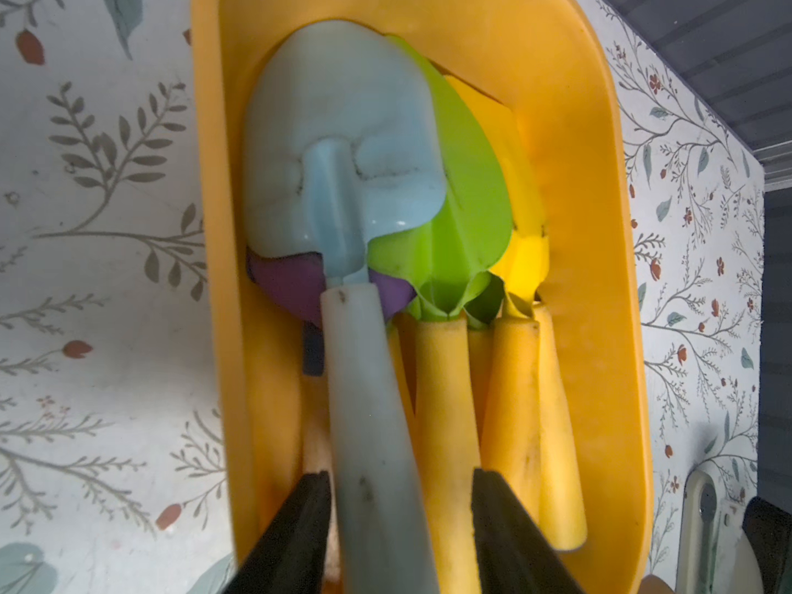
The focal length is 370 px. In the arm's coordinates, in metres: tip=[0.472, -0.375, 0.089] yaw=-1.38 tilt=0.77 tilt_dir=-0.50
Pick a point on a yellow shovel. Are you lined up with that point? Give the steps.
Yellow shovel: pixel (526, 434)
Spot straight below the gripper: (394, 490)
Gap right in the picture ≈ 0.065 m
Gap up in the picture ≈ 0.002 m
Picture right, in the arm's axes = (cos(yaw), sin(yaw)) = (cos(-1.38), sin(-1.38)) = (0.190, -0.982)
Picture up, in the arm's axes = (-sin(yaw), cos(yaw)) = (0.982, 0.190)
Move = gap right · picture right + gap up · picture up = 0.065 · (0.190, -0.982) + 0.002 · (0.982, 0.190) = (0.014, -0.063) m
Target = tip + move = (0.472, -0.375) + (0.014, -0.063) = (0.486, -0.438) m
Length of the move = √(0.014² + (-0.063)²) = 0.065 m
Lined up (within 0.02 m)? 0.065 ≥ 0.02, so no
